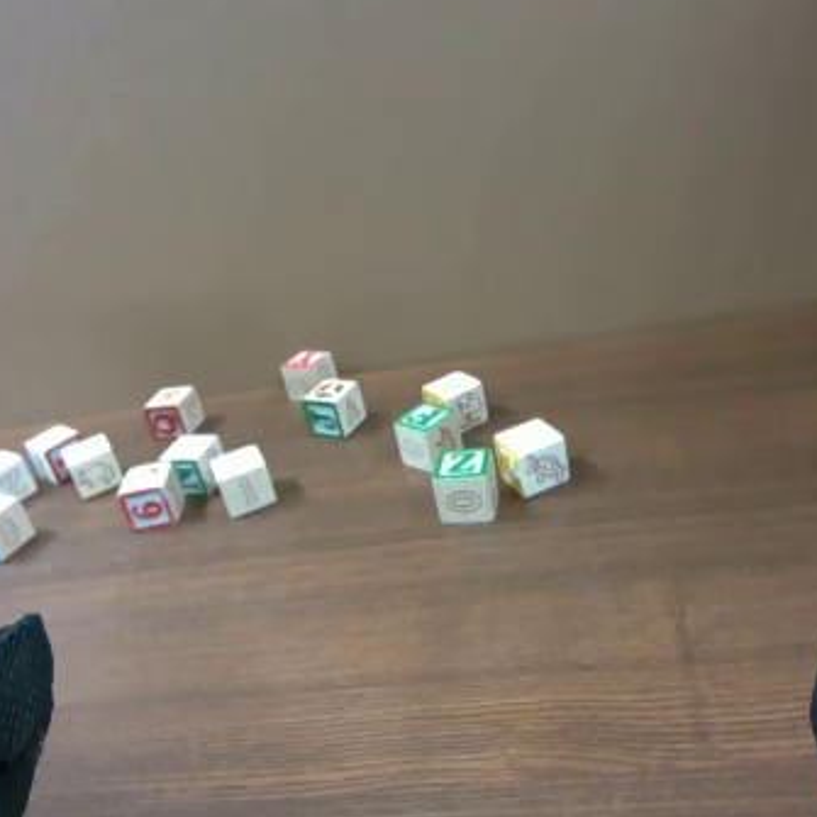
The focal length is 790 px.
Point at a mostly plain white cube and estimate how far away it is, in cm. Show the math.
Pixel: (242, 476)
Edge pixels: (233, 453), (255, 510)
Size in the image = sqrt((255 - 233)^2 + (510 - 453)^2) = 61 px
True size: about 3.7 cm
Depth = focal length * true size / size in the image = 790 * 3.7 / 61 = 47.9 cm
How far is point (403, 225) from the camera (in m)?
0.59
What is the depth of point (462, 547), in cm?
41.6
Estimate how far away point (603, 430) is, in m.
0.49
